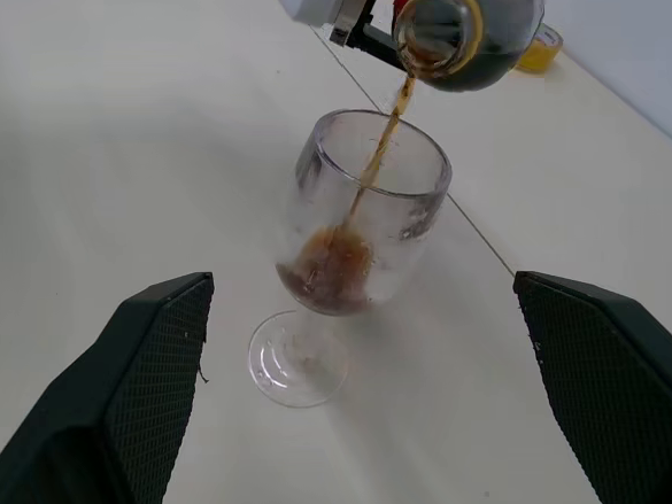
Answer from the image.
the thin stream depth from viewpoint - 20.2 centimetres
